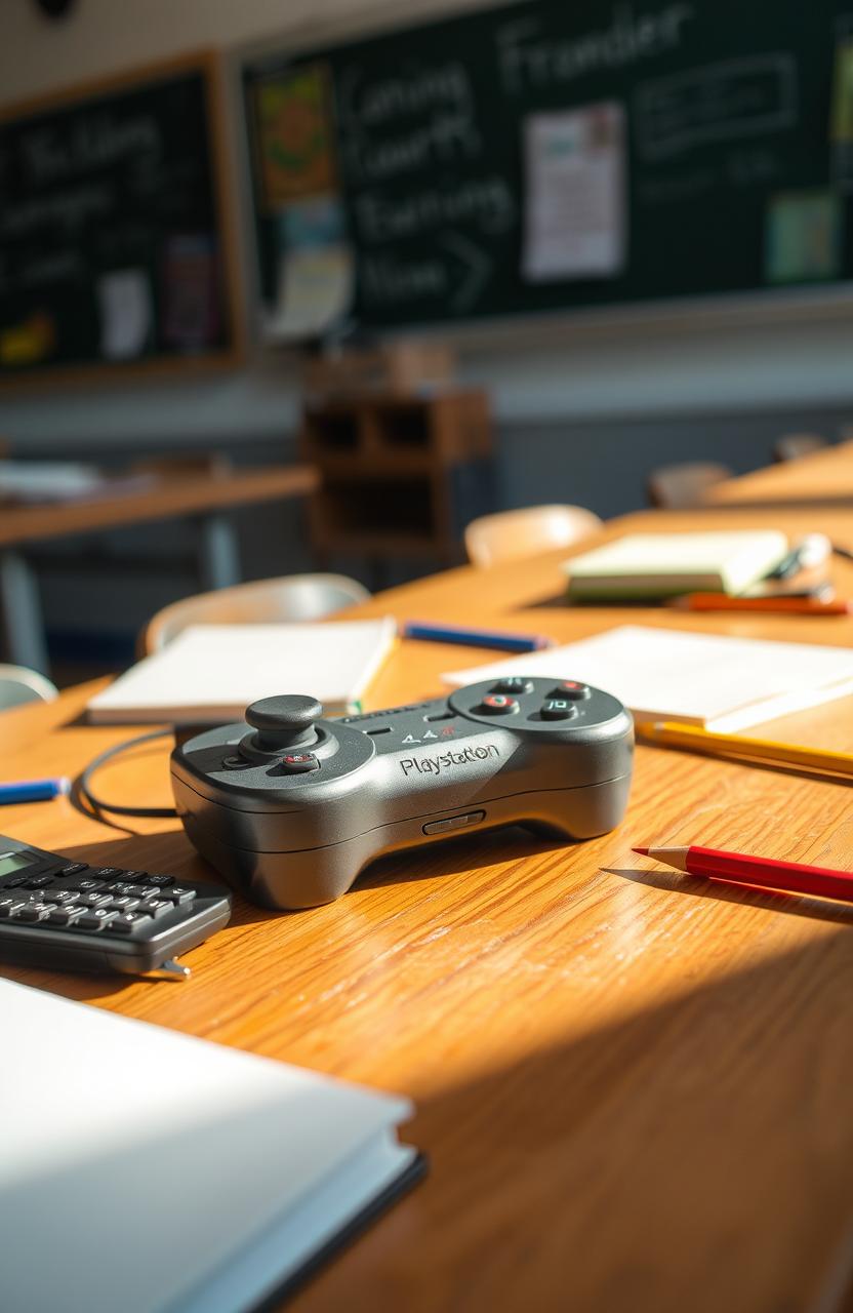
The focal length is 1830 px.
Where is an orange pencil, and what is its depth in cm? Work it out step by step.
Location: (762, 604)
Opposite edges: (671, 600), (852, 608)
Size in the image = √((852 - 671)² + (608 - 600)²) = 181 px
True size ≈ 10.6 cm
Depth = focal length × true size / size in the image = 1830 × 10.6 / 181 = 107.2 cm
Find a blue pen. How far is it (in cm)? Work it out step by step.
Location: (477, 637)
Opposite edges: (403, 629), (553, 645)
Size in the image = √((553 - 403)² + (645 - 629)²) = 151 px
True size ≈ 8.4 cm
Depth = focal length × true size / size in the image = 1830 × 8.4 / 151 = 101.8 cm
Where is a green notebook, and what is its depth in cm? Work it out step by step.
Location: (674, 563)
Opposite edges: (568, 577), (786, 550)
Size in the image = √((786 - 568)² + (577 - 550)²) = 220 px
True size ≈ 13.6 cm
Depth = focal length × true size / size in the image = 1830 × 13.6 / 220 = 113.1 cm
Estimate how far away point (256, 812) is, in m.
0.692
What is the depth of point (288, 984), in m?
0.661
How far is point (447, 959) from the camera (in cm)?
67.1
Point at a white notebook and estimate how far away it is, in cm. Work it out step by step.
Location: (248, 671)
Opposite edges: (90, 700), (393, 645)
Size in the image = √((393 - 90)² + (700 - 645)²) = 308 px
True size ≈ 16.1 cm
Depth = focal length × true size / size in the image = 1830 × 16.1 / 308 = 95.7 cm
